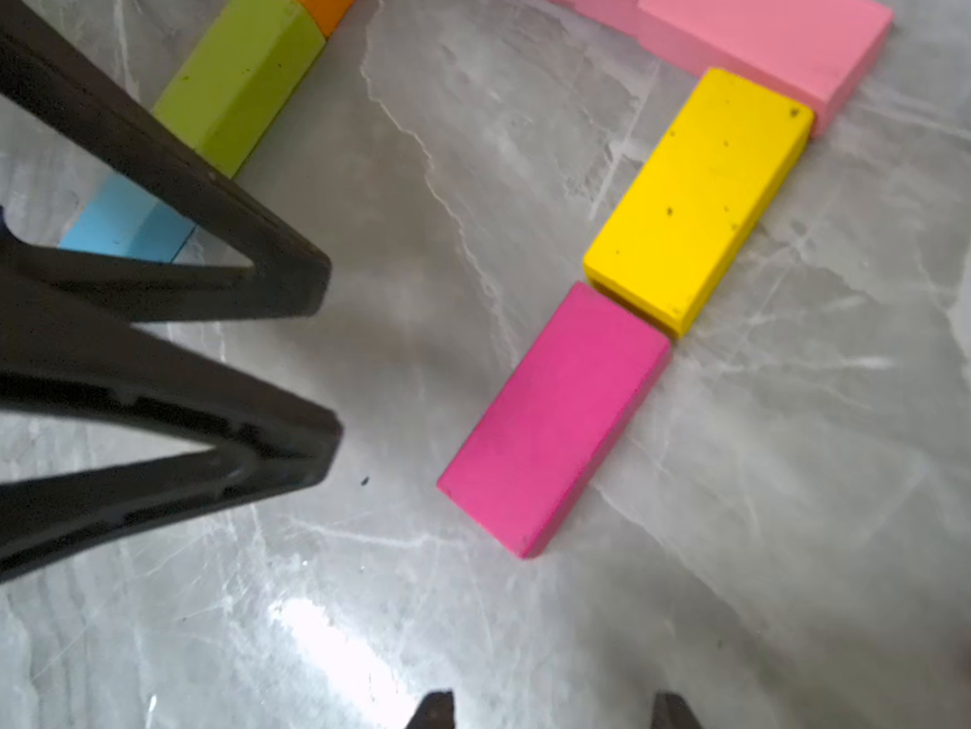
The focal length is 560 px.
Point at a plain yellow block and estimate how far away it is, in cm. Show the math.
Pixel: (682, 222)
Edge pixels: (628, 305), (768, 90)
Size in pixels = sqrt((768 - 628)^2 + (305 - 90)^2) = 257 px
Real size: about 6.2 cm
Distance = focal length * real size / size in pixels = 560 * 6.2 / 257 = 13.5 cm
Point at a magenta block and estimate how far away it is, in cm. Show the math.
Pixel: (544, 437)
Edge pixels: (483, 525), (630, 313)
Size in pixels = sqrt((630 - 483)^2 + (525 - 313)^2) = 258 px
Real size: about 5.9 cm
Distance = focal length * real size / size in pixels = 560 * 5.9 / 258 = 12.8 cm
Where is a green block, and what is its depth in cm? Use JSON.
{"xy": [256, 52], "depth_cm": 18.3}
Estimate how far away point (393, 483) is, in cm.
15.6
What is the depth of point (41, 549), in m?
0.08
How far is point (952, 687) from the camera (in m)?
0.12
